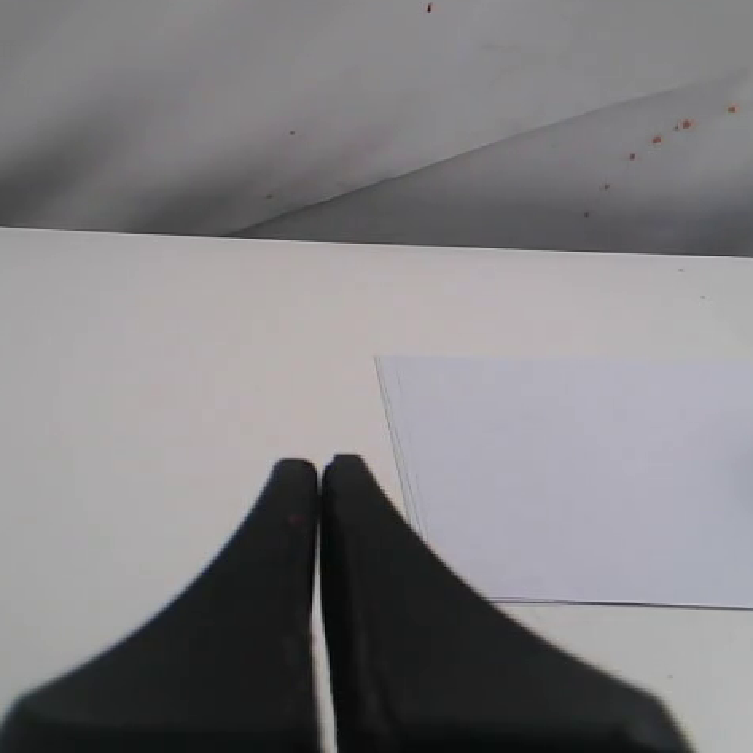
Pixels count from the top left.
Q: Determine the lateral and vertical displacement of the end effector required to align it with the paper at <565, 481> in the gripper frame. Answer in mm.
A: Right by 139 millimetres, down by 159 millimetres.
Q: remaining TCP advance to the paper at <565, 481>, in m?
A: 0.284 metres.
